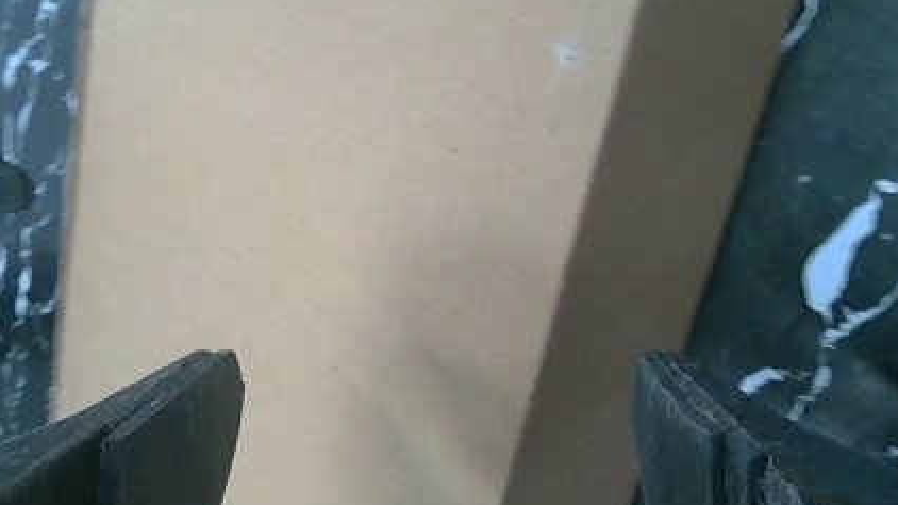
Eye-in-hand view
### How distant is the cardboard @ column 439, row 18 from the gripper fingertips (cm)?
It's 6.6 centimetres.

